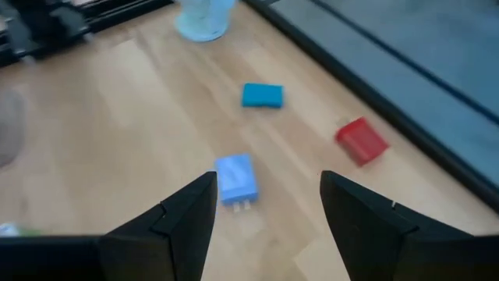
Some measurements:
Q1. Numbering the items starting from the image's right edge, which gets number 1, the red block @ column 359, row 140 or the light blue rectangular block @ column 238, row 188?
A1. the red block

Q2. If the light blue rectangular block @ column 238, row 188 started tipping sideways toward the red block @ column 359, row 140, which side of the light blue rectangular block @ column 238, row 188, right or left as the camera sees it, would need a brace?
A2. right

